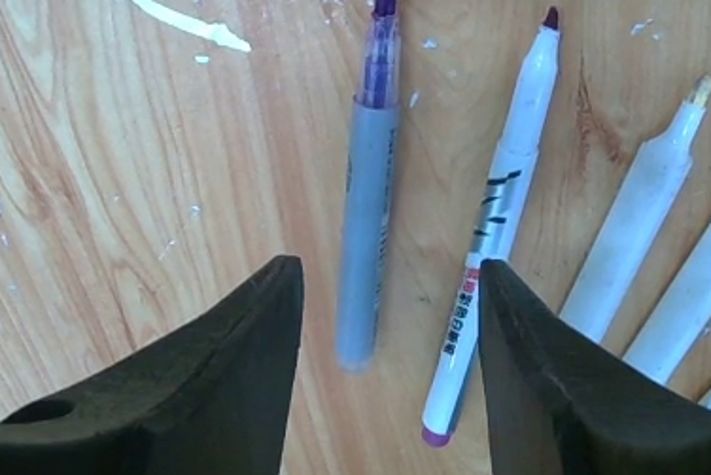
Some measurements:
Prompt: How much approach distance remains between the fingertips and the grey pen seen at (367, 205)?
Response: Roughly 1.2 inches.

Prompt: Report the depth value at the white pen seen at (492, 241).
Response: Roughly 7.1 inches.

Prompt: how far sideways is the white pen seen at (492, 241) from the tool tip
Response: Right by 0.9 inches.

